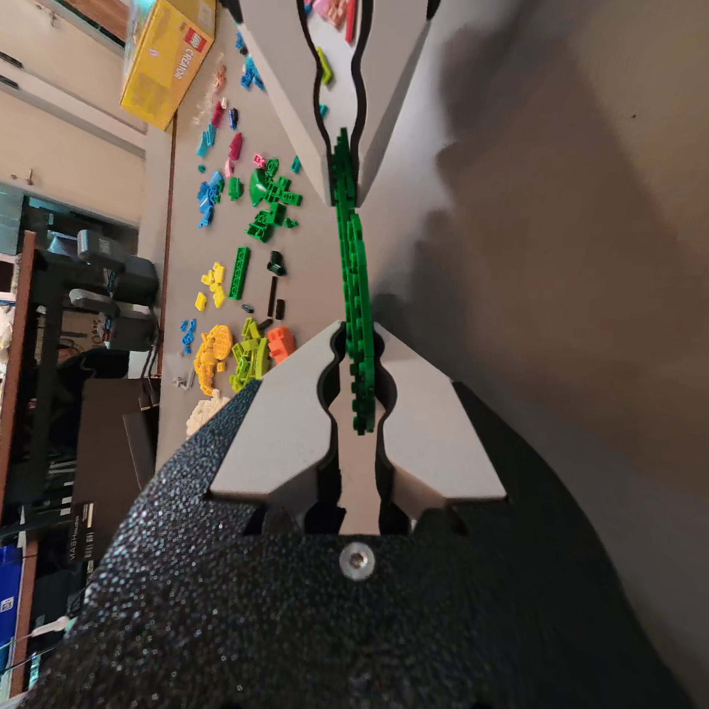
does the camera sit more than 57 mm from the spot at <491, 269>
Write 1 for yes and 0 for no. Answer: 1
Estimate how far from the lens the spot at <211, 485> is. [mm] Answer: 65 mm.
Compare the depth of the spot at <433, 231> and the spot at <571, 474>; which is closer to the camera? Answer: The spot at <571, 474>.
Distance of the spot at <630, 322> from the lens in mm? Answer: 96 mm.
